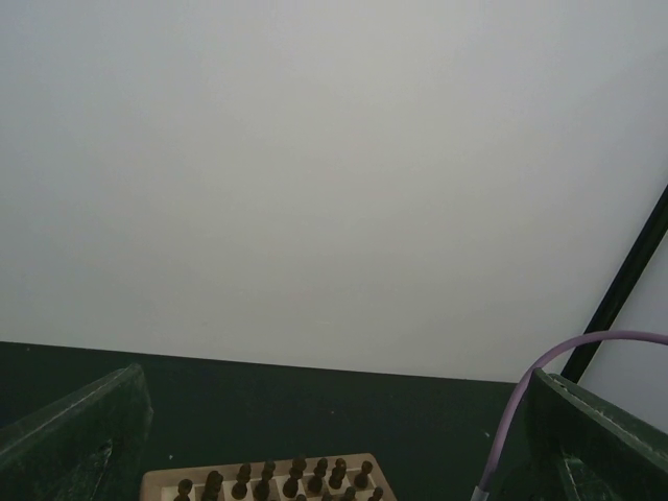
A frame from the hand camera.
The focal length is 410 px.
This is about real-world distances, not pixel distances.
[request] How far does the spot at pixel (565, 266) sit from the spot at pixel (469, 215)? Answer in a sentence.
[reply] The 3D distance between the spot at pixel (469, 215) and the spot at pixel (565, 266) comes to 0.275 m.
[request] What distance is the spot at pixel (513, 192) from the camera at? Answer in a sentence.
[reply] The spot at pixel (513, 192) sits 0.735 m from the camera.
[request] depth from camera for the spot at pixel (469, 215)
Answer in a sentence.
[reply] From the viewpoint of this photo, the spot at pixel (469, 215) is 0.731 m away.
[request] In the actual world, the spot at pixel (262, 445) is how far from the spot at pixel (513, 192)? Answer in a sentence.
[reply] In the real scene, the spot at pixel (262, 445) and the spot at pixel (513, 192) are separated by 0.588 m, point to point.
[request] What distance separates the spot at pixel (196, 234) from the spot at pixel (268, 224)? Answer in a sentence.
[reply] Measured point to point, the spot at pixel (196, 234) and the spot at pixel (268, 224) are 0.110 m apart.
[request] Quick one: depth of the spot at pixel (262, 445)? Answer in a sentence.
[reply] Along the camera's viewing axis, the spot at pixel (262, 445) is 0.549 m out.
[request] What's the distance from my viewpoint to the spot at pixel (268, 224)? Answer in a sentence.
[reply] Relative to the camera, the spot at pixel (268, 224) sits at a depth of 0.645 m.
